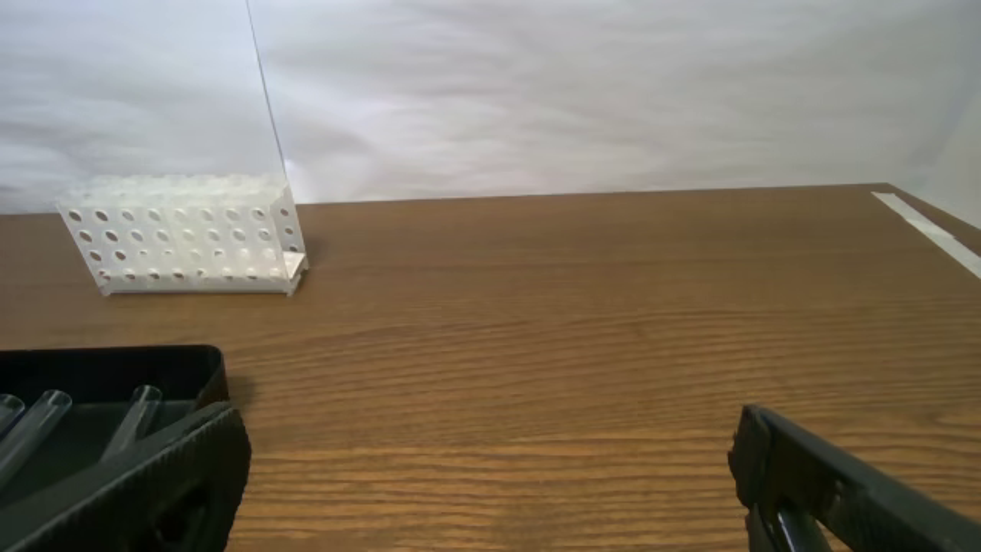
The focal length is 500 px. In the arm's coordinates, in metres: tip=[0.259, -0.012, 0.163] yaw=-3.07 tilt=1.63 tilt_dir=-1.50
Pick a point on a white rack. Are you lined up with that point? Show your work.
White rack: at (178, 235)
Spot straight below the gripper: below the picture
Gap right in the picture ≈ -0.288 m
Gap up in the picture ≈ 0.298 m
Picture right, in the arm's axes = (cos(yaw), sin(yaw)) = (cos(-3.07), sin(-3.07)) = (-0.997, -0.072)
Picture up, in the arm's axes = (-sin(yaw), cos(yaw)) = (0.072, -0.997)
Move = gap right · picture right + gap up · picture up = -0.288 · (-0.997, -0.072) + 0.298 · (0.072, -0.997) = (0.309, -0.276) m
Goal = tip + move = (0.259, -0.012) + (0.309, -0.276) = (0.568, -0.288) m
Length of the move = √(0.309² + (-0.276)²) = 0.414 m
Lined up (within 0.02 m)? 0.414 ≥ 0.02, so no
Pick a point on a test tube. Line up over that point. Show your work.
Test tube: at (32, 427)
Spot straight below the gripper: below the picture
Gap right in the picture ≈ -0.294 m
Gap up in the picture ≈ 0.129 m
Picture right, in the arm's axes = (cos(yaw), sin(yaw)) = (cos(-3.07), sin(-3.07)) = (-0.997, -0.072)
Picture up, in the arm's axes = (-sin(yaw), cos(yaw)) = (0.072, -0.997)
Move = gap right · picture right + gap up · picture up = -0.294 · (-0.997, -0.072) + 0.129 · (0.072, -0.997) = (0.302, -0.107) m
Goal = tip + move = (0.259, -0.012) + (0.302, -0.107) = (0.561, -0.119) m
Length of the move = √(0.302² + (-0.107)²) = 0.320 m
Already lined up (within 0.02 m)? 0.320 ≥ 0.02, so no
